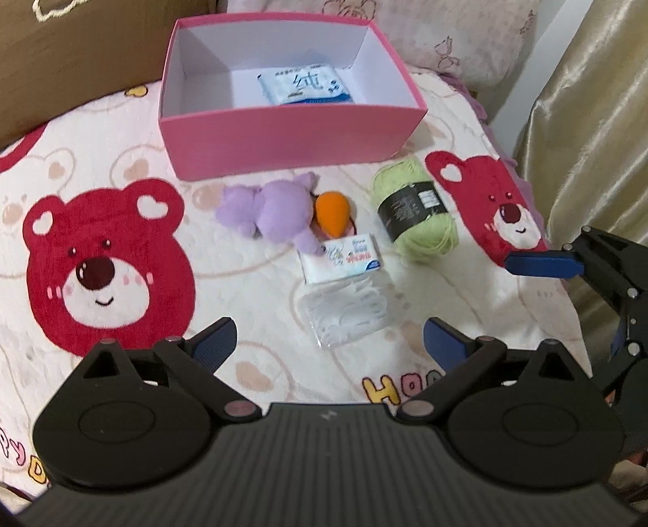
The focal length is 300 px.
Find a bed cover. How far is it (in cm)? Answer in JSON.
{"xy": [101, 264], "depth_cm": 25.9}
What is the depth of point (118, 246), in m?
0.271
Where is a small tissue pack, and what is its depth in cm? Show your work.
Position in the image: (344, 260)
Edges: (302, 268), (378, 249)
Size in the image = sqrt((378 - 302)**2 + (268 - 249)**2) = 78 px
Actual size ~ 8.4 cm
Distance from the camera = focal length * actual size / size in the image = 300 * 8.4 / 78 = 32.3 cm
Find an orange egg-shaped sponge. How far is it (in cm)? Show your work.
Position in the image: (332, 213)
Edges: (332, 191), (332, 237)
Size in the image = 237 - 191 = 46 px
Actual size ~ 5.0 cm
Distance from the camera = focal length * actual size / size in the image = 300 * 5.0 / 46 = 32.6 cm
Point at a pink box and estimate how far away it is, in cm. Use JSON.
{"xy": [284, 146], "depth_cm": 30.4}
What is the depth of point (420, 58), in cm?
43.5
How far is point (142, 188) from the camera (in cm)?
30.1
